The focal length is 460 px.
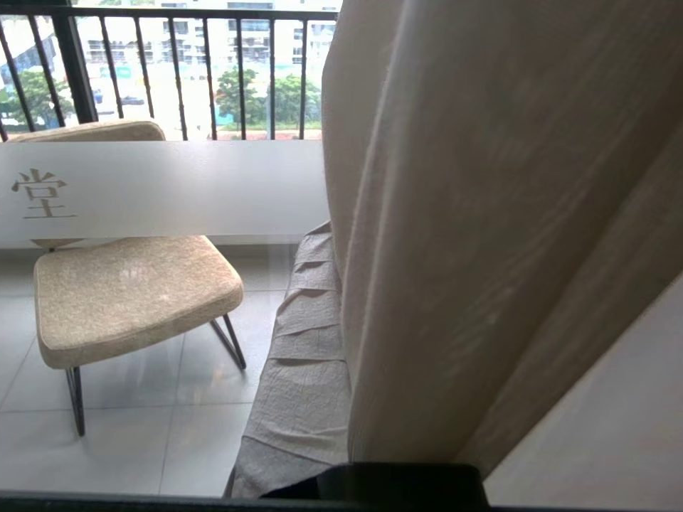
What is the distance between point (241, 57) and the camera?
168.4 cm

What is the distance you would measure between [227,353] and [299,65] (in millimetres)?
1127

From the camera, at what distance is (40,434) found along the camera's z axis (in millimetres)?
1365

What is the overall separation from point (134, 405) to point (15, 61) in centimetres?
133.9

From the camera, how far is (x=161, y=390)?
5.039 feet

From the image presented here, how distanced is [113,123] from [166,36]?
0.420 m

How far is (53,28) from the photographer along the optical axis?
1.553 meters

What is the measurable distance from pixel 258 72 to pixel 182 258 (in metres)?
0.774

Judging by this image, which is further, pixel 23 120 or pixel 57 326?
pixel 23 120

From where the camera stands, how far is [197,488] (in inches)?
50.65

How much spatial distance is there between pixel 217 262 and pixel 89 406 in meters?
0.656

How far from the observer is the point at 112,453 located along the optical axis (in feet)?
4.419

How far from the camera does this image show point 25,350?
5.219 ft

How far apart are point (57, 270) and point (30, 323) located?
0.466 metres

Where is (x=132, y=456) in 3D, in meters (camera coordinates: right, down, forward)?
(-0.647, 0.622, 1.345)

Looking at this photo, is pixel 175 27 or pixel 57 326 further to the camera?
pixel 175 27

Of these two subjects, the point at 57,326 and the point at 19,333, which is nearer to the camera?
the point at 57,326

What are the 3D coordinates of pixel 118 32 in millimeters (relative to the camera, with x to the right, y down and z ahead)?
(-813, -815, 1590)

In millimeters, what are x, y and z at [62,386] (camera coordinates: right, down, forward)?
(-982, 461, 1506)

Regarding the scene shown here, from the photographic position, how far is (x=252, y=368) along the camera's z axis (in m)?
1.624

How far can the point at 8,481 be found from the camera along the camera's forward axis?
3.943ft
